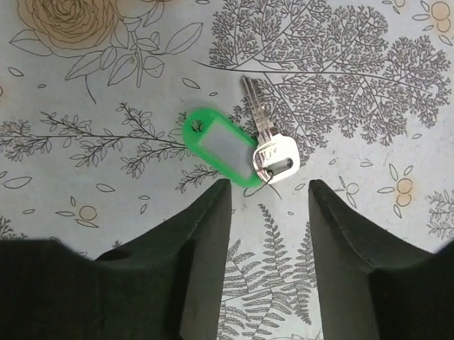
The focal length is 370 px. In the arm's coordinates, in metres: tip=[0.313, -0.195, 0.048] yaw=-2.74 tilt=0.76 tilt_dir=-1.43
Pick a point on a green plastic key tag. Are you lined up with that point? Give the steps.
Green plastic key tag: at (215, 140)
Where the gripper would land if it went straight down: (254, 163)
Error right in the image ~ -0.020 m
Error up in the image ~ 0.013 m
Image right, in the arm's axes = (cos(yaw), sin(yaw)) = (cos(-2.74), sin(-2.74)) = (-0.920, -0.391)
Image up, in the arm's axes = (-sin(yaw), cos(yaw)) = (0.391, -0.920)
Move = error right * image right + error up * image up = -0.020 * (-0.920, -0.391) + 0.013 * (0.391, -0.920) = (0.023, -0.004) m
New position = tip + move = (0.313, -0.195) + (0.023, -0.004) = (0.336, -0.199) m
Distance to move = sqrt(0.023**2 + (-0.004)**2) = 0.023 m
Lined up (within 0.02 m)? 0.023 >= 0.02, so no
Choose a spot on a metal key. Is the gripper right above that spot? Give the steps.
Metal key: at (276, 162)
Where the gripper would land if it went straight down: (254, 163)
Error right in the image ~ 0.011 m
Error up in the image ~ 0.001 m
Image right, in the arm's axes = (cos(yaw), sin(yaw)) = (cos(-2.74), sin(-2.74)) = (-0.920, -0.391)
Image up, in the arm's axes = (-sin(yaw), cos(yaw)) = (0.391, -0.920)
Move = error right * image right + error up * image up = 0.011 * (-0.920, -0.391) + 0.001 * (0.391, -0.920) = (-0.010, -0.005) m
New position = tip + move = (0.313, -0.195) + (-0.010, -0.005) = (0.303, -0.200) m
Distance to move = sqrt((-0.010)**2 + (-0.005)**2) = 0.011 m
Lined up (within 0.02 m)? 0.011 < 0.02, so yes
